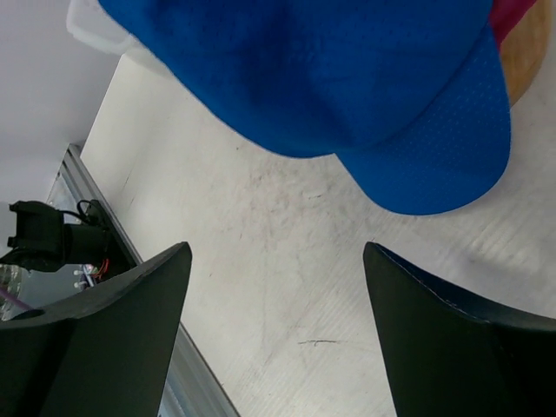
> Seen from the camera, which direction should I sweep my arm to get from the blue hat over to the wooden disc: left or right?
right
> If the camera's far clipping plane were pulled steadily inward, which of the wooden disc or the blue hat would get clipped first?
the wooden disc
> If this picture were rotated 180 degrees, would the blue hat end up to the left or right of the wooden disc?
right
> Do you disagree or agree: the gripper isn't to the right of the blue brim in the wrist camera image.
agree
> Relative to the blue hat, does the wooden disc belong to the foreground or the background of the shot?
the background
